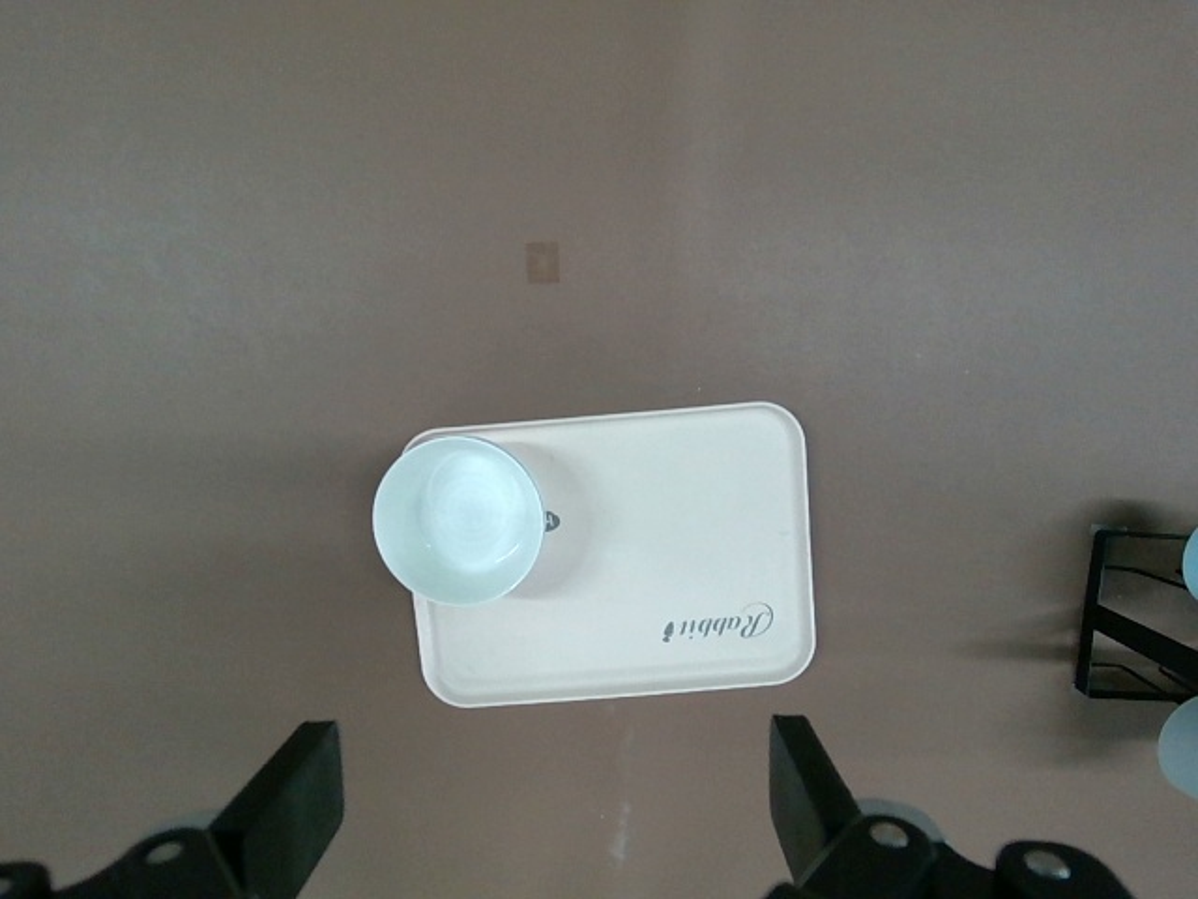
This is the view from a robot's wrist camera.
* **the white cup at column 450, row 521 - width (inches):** 5
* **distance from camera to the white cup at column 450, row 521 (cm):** 54
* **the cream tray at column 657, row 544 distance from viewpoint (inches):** 22
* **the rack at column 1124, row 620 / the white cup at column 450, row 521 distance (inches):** 20
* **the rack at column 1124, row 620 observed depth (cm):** 52
